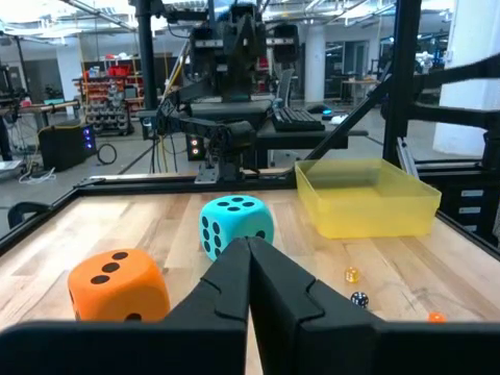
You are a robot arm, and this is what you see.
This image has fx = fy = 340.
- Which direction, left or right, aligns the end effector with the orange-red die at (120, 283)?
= left
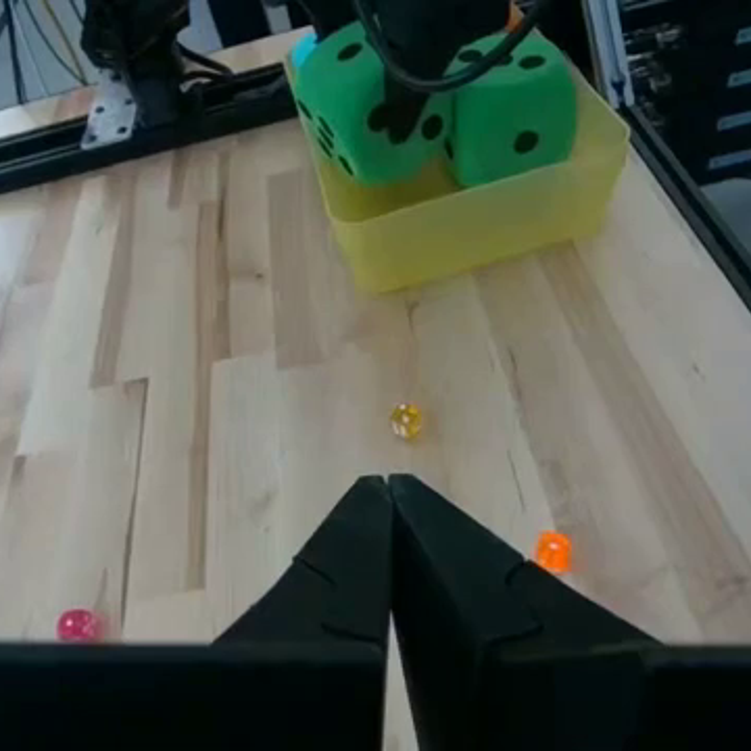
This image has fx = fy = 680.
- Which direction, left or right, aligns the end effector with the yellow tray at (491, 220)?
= right
